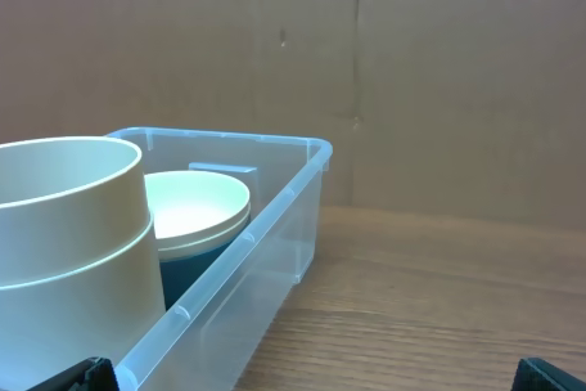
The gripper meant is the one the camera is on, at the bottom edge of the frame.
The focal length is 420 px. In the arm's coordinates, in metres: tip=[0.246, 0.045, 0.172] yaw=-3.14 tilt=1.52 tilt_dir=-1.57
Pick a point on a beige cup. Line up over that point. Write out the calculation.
Beige cup: pixel (44, 251)
Going straight down, the gripper lands: below the picture
Gap right in the picture ≈ -0.093 m
Gap up in the picture ≈ 0.056 m
Picture right, in the arm's axes = (cos(yaw), sin(yaw)) = (cos(-3.14), sin(-3.14)) = (-1.000, -0.002)
Picture up, in the arm's axes = (-sin(yaw), cos(yaw)) = (0.002, -1.000)
Move = gap right × picture right + gap up × picture up = -0.093 × (-1.000, -0.002) + 0.056 × (0.002, -1.000) = (0.093, -0.056) m
Target = tip + move = (0.246, 0.045) + (0.093, -0.056) = (0.339, -0.011) m
Distance to move = √(0.093² + (-0.056)²) = 0.109 m
Lined up before moving (within 0.02 m)? 0.109 ≥ 0.02, so no
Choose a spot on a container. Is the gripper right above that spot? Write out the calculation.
Container: pixel (255, 245)
Going straight down, the gripper lands: below the picture
Gap right in the picture ≈ -0.036 m
Gap up in the picture ≈ 0.164 m
Picture right, in the arm's axes = (cos(yaw), sin(yaw)) = (cos(-3.14), sin(-3.14)) = (-1.000, -0.002)
Picture up, in the arm's axes = (-sin(yaw), cos(yaw)) = (0.002, -1.000)
Move = gap right × picture right + gap up × picture up = -0.036 × (-1.000, -0.002) + 0.164 × (0.002, -1.000) = (0.036, -0.164) m
Target = tip + move = (0.246, 0.045) + (0.036, -0.164) = (0.282, -0.119) m
Distance to move = √(0.036² + (-0.164)²) = 0.168 m
Lined up (within 0.02 m)? 0.168 ≥ 0.02, so no
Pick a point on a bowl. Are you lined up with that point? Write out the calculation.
Bowl: pixel (199, 207)
Going straight down, the gripper lands: below the picture
Gap right in the picture ≈ -0.126 m
Gap up in the picture ≈ 0.361 m
Picture right, in the arm's axes = (cos(yaw), sin(yaw)) = (cos(-3.14), sin(-3.14)) = (-1.000, -0.002)
Picture up, in the arm's axes = (-sin(yaw), cos(yaw)) = (0.002, -1.000)
Move = gap right × picture right + gap up × picture up = -0.126 × (-1.000, -0.002) + 0.361 × (0.002, -1.000) = (0.127, -0.361) m
Target = tip + move = (0.246, 0.045) + (0.127, -0.361) = (0.373, -0.316) m
Distance to move = √(0.127² + (-0.361)²) = 0.383 m
Lined up (within 0.02 m)? 0.383 ≥ 0.02, so no
